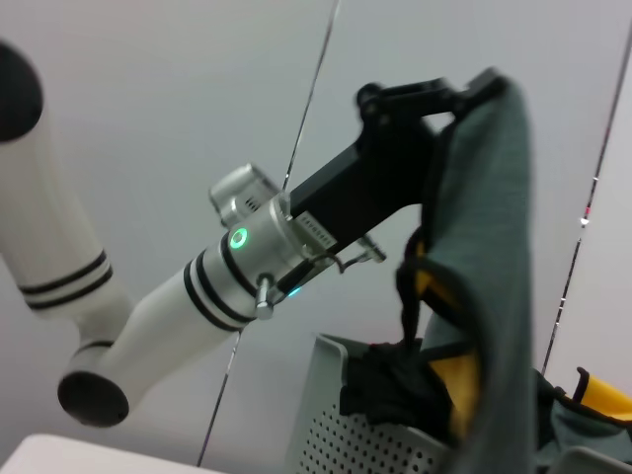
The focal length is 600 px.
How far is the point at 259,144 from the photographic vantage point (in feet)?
2.419

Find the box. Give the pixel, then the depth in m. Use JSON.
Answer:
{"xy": [370, 445], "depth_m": 0.489}

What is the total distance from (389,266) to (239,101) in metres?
0.281

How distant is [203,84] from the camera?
72.3 cm

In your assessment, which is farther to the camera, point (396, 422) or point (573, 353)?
point (573, 353)

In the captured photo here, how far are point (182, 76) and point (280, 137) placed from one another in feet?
0.448

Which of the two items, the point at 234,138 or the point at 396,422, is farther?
the point at 234,138

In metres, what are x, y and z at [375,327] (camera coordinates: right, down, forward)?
(0.069, 0.115, 0.771)

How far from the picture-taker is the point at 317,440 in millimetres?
539

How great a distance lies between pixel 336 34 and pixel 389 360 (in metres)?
0.431

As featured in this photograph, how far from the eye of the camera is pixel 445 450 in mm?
441

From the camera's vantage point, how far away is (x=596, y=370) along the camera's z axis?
73.3 cm

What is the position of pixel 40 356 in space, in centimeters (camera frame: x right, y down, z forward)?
(-31.9, 13.4, 68.4)

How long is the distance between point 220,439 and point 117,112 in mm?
407

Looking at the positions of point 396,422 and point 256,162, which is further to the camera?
point 256,162

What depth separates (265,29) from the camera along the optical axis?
733 mm

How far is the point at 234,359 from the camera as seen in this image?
72.4 centimetres

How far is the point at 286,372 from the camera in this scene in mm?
739
